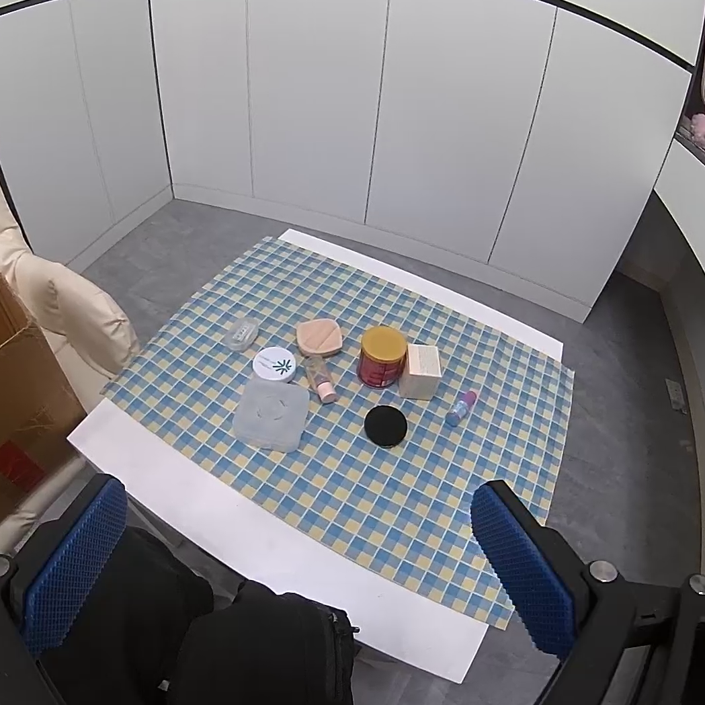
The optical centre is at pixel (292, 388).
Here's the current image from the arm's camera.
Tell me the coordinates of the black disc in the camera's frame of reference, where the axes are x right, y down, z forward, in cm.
10.8, 7.8, 48.8

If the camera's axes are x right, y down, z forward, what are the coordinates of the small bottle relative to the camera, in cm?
20.8, 5.8, 49.2

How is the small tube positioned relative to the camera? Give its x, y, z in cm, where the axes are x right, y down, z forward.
3.0, 3.0, 51.1

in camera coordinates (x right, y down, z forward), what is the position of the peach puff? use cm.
3.3, -3.1, 56.3

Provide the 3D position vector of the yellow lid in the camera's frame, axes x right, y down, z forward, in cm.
10.3, -0.3, 48.8

